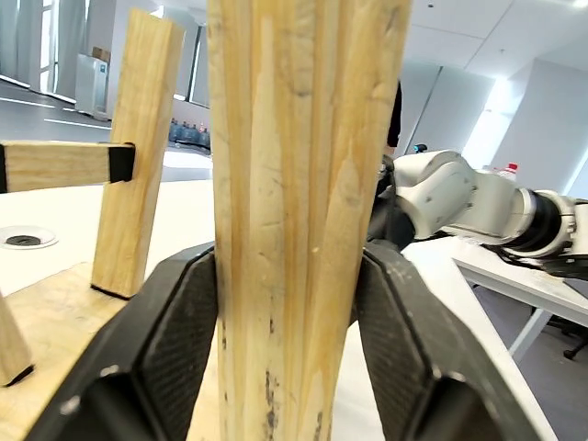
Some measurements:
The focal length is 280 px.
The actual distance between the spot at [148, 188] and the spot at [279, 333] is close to 180 mm.
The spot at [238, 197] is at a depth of 74 mm.
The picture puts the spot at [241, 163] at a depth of 72 mm.
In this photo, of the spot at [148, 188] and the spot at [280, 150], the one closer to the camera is the spot at [280, 150].
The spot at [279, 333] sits 81 mm from the camera.
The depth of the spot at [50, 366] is 164 mm.
